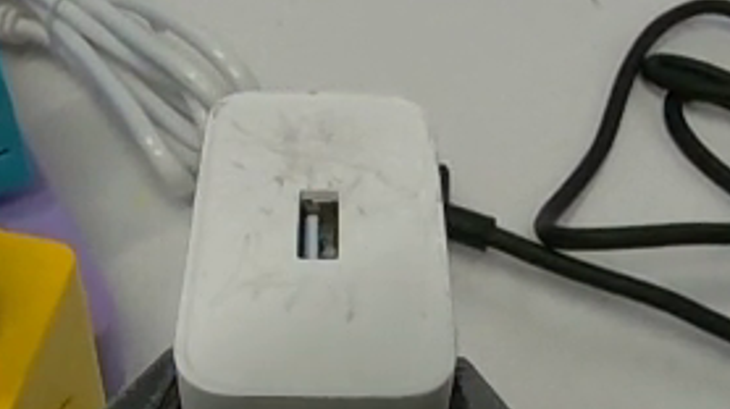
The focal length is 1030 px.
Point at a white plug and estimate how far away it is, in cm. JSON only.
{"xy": [313, 355], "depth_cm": 11.2}
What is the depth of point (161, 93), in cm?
32.5
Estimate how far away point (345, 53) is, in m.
0.391
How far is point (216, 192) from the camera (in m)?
0.125
